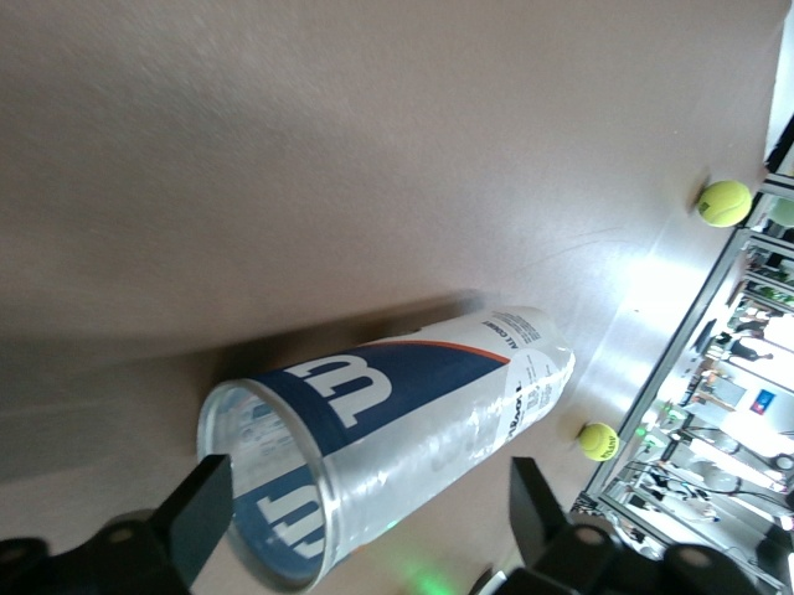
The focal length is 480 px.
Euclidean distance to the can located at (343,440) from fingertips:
22 millimeters
